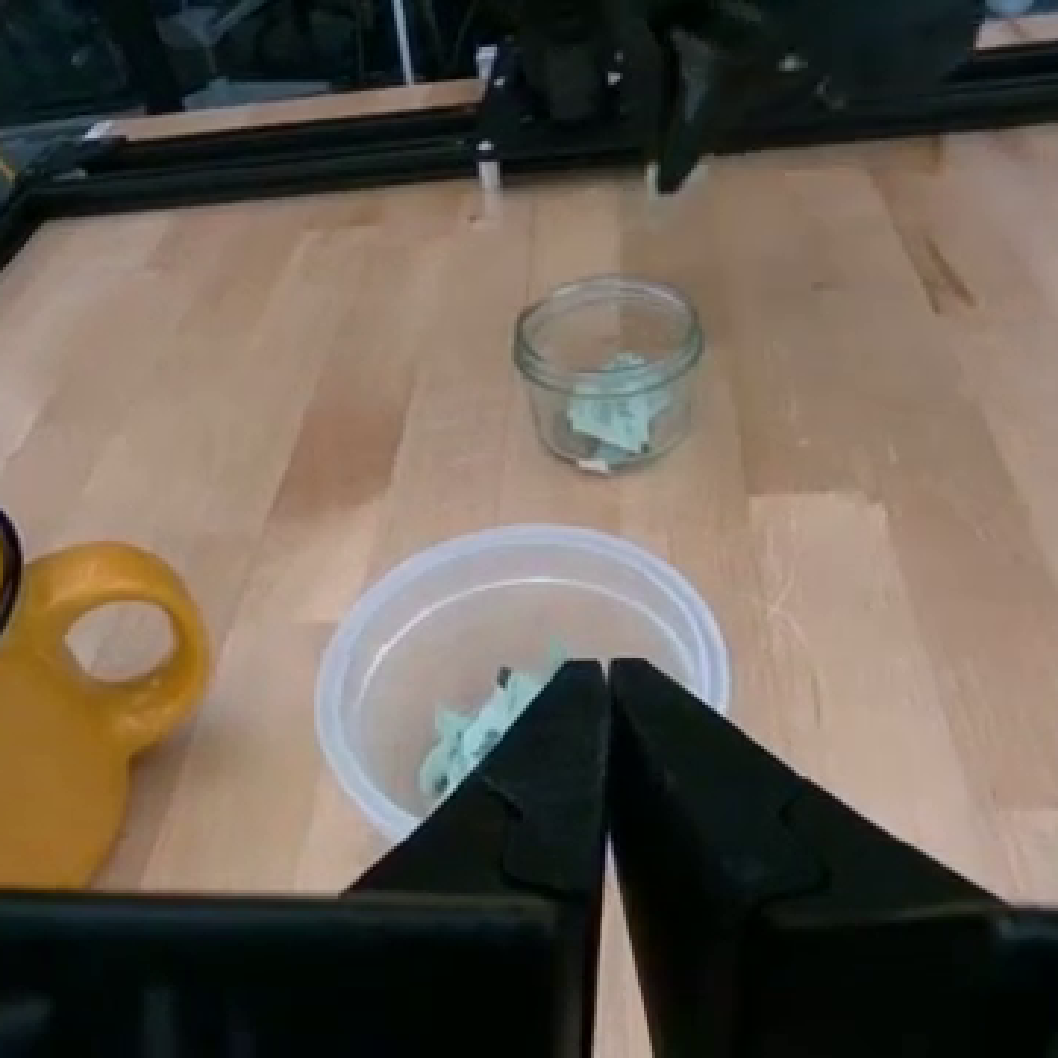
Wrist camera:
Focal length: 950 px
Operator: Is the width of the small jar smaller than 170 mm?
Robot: Yep.
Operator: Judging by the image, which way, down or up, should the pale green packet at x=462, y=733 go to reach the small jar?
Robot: Up.
